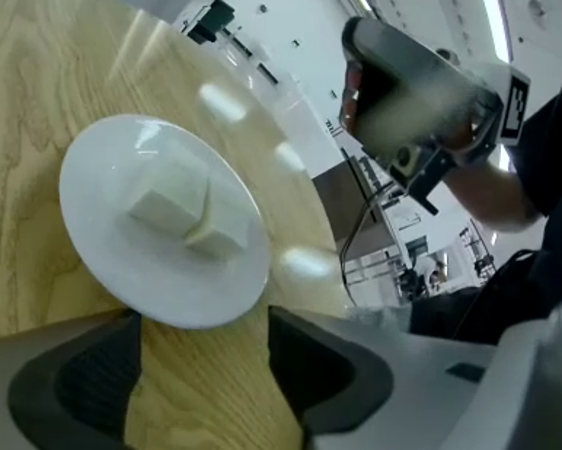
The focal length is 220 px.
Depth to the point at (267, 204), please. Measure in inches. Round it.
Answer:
9 in
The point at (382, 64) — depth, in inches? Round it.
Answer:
5 in
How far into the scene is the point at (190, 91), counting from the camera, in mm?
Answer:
209 mm
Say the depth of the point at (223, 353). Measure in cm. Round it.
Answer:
12 cm
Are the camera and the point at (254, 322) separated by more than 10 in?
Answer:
No
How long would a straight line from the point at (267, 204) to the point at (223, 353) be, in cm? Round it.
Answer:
15 cm
